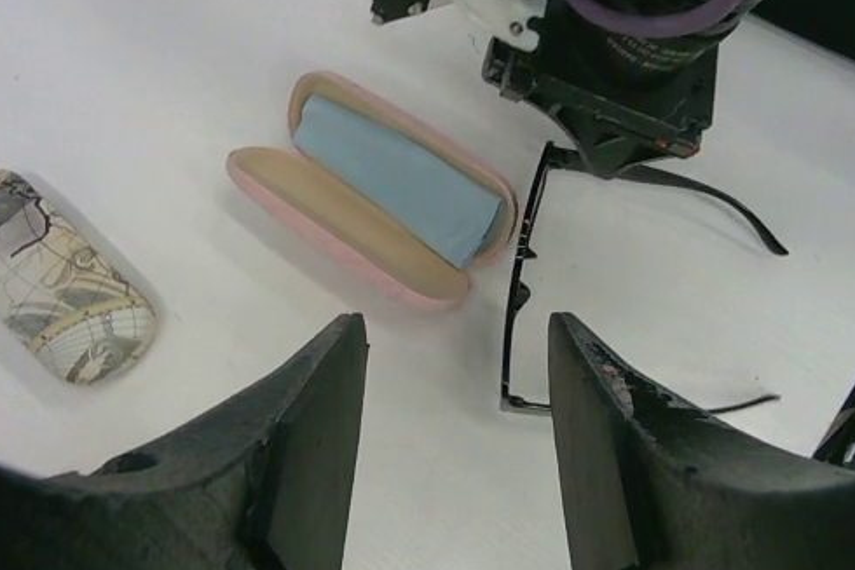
### The pink case near [288, 183] sideways from the fingers: how far?
[a] left 10.1 centimeters
[b] right 10.1 centimeters
[a] left 10.1 centimeters

### Distance the end effector must still advance to draw level with the map-patterned case near [32, 267]?
[a] 1.8 centimeters
[b] 14.7 centimeters
[c] 3.6 centimeters
[d] 7.2 centimeters
[b] 14.7 centimeters

### Given the gripper's current pointing direction, how far ahead of the fingertips is the pink case near [288, 183]?
[a] 10.6 centimeters
[b] 20.6 centimeters
[c] 77.8 centimeters
[d] 40.0 centimeters
[b] 20.6 centimeters

### Tell me the along-axis distance from the gripper's tips to the light-blue cloth near [416, 187].
[a] 10.3 centimeters
[b] 19.6 centimeters
[b] 19.6 centimeters

